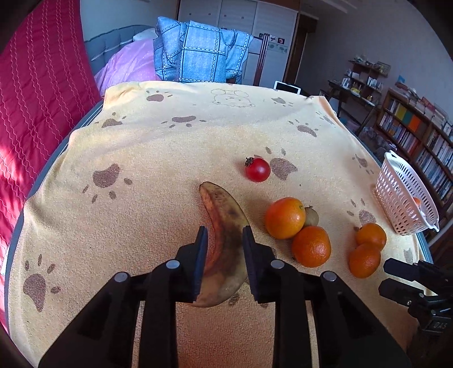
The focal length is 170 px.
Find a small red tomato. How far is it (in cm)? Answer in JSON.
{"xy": [257, 169], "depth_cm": 19.5}
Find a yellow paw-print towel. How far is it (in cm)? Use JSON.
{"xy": [158, 158], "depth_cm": 20.6}
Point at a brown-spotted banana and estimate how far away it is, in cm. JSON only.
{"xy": [223, 226], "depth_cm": 13.7}
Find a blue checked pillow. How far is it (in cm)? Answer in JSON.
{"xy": [198, 53], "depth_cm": 47.9}
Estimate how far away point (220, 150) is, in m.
0.230
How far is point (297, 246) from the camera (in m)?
0.134
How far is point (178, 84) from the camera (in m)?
0.375
